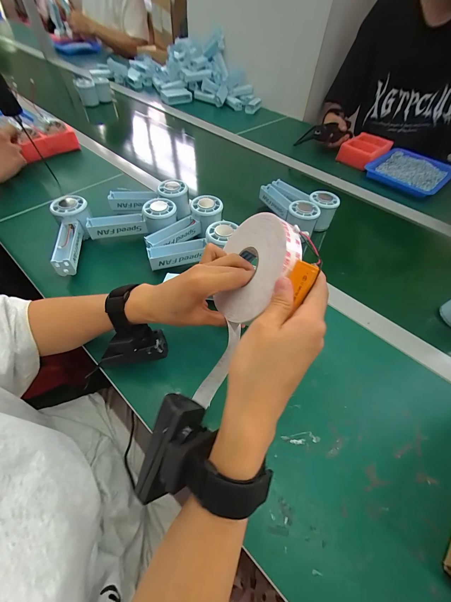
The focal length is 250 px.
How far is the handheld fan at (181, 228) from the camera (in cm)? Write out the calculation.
Endpoints: (148, 248), (214, 196)
Physical size: about 14.6 cm
Size in pixels = sqrt((214 - 148)^2 + (248 - 196)^2) = 84 px
Depth = focal length * physical size / size in pixels = 250 * 14.6 / 84 = 43.5 cm
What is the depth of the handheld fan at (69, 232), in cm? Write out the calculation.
Endpoints: (69, 195), (71, 276)
Physical size: about 13.5 cm
Size in pixels = sqrt((71 - 69)^2 + (276 - 195)^2) = 81 px
Depth = focal length * physical size / size in pixels = 250 * 13.5 / 81 = 41.7 cm
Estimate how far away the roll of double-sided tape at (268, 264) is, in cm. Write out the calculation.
Endpoints: (285, 221), (218, 311)
Physical size: about 11.4 cm
Size in pixels = sqrt((285 - 218)^2 + (311 - 221)^2) = 112 px
Depth = focal length * physical size / size in pixels = 250 * 11.4 / 112 = 25.4 cm
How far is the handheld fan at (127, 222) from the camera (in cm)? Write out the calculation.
Endpoints: (88, 235), (176, 208)
Physical size: about 16.5 cm
Size in pixels = sqrt((176 - 88)^2 + (235 - 208)^2) = 92 px
Depth = focal length * physical size / size in pixels = 250 * 16.5 / 92 = 44.8 cm
